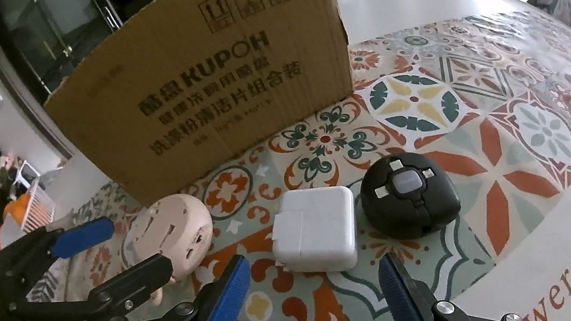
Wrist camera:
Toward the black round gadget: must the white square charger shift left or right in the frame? right
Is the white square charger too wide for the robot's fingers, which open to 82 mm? nope
